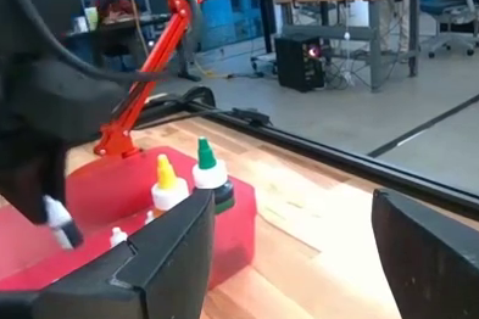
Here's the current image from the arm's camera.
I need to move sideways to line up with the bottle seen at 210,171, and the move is 54 mm to the left.
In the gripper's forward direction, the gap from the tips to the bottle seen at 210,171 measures 196 mm.
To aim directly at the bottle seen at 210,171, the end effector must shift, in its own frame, down.
